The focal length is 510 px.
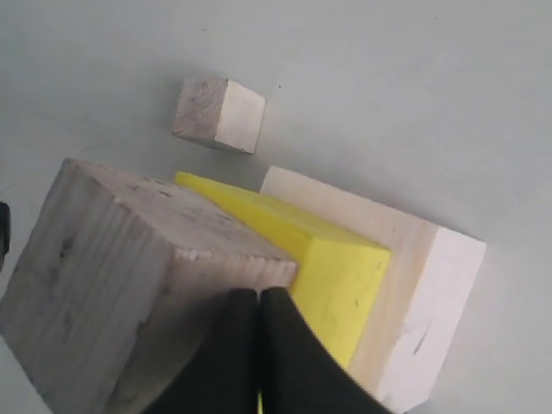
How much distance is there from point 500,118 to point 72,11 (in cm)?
41.0

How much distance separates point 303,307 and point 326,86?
192 mm

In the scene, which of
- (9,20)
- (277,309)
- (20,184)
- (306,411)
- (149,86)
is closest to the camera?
(306,411)

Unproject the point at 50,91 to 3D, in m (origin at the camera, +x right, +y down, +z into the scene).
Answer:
(-0.220, -0.112, 0.486)

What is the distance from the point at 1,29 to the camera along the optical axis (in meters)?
0.56

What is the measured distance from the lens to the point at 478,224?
9.91 inches

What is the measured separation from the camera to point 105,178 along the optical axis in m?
0.13

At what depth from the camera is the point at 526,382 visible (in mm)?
233

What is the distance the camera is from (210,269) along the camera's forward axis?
112 mm

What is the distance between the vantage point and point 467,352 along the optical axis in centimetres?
24.8

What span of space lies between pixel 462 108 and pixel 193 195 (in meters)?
0.17

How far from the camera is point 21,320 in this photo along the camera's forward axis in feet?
0.41

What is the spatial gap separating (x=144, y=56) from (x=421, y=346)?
0.32 meters

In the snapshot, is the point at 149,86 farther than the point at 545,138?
Yes

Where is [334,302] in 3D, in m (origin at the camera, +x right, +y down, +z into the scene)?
(0.018, 0.030, 0.164)

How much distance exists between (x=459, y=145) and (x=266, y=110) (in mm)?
126

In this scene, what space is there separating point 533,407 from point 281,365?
19.3 centimetres

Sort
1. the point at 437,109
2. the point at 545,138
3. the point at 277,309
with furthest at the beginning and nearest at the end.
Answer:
1. the point at 437,109
2. the point at 545,138
3. the point at 277,309

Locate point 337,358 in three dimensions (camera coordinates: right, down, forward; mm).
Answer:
(21, 52, 180)

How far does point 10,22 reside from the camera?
1.810 ft

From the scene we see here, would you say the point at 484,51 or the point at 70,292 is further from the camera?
the point at 484,51

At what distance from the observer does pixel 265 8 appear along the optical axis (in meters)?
0.34

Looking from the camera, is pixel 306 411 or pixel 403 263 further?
pixel 403 263
